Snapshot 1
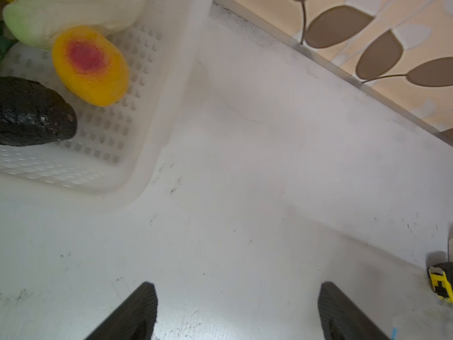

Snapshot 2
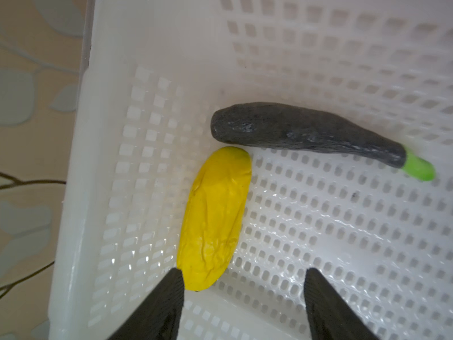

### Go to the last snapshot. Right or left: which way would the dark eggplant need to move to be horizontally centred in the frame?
Left

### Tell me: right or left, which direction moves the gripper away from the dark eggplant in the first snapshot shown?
Right

